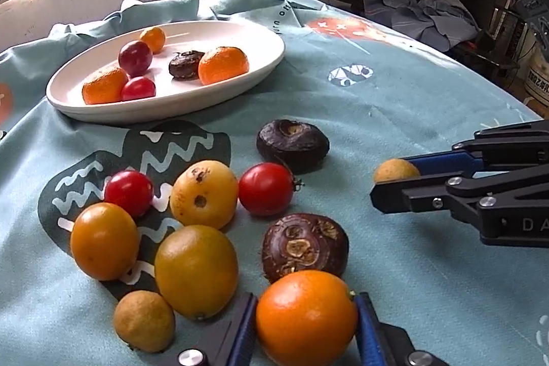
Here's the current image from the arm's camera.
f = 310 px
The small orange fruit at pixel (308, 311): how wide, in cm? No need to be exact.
4 centimeters
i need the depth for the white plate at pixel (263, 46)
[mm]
311 millimeters
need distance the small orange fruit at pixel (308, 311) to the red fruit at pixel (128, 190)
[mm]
123 millimeters
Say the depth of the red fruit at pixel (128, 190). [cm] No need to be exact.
15 centimeters
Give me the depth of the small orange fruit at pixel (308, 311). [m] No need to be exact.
0.10 meters
